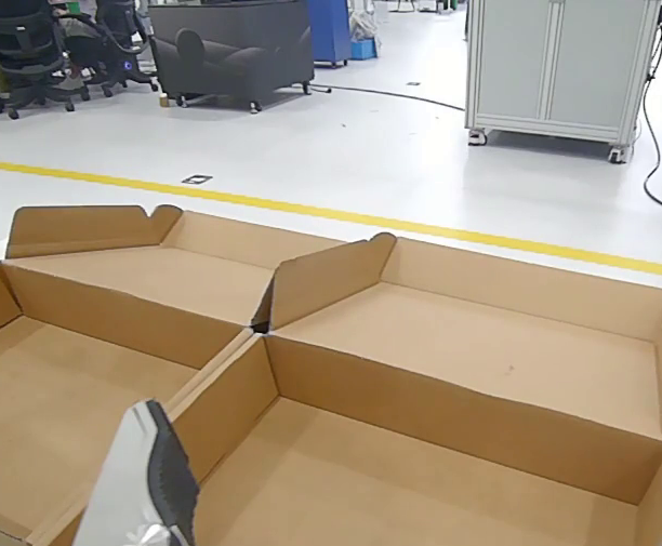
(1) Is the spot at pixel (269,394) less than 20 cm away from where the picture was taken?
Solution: No
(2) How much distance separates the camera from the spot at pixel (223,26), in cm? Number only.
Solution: 375
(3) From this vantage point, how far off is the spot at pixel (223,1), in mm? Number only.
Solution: 3807
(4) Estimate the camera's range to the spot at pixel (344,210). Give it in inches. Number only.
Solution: 94
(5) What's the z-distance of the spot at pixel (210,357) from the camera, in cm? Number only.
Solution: 48
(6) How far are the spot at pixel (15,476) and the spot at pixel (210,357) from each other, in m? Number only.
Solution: 0.17
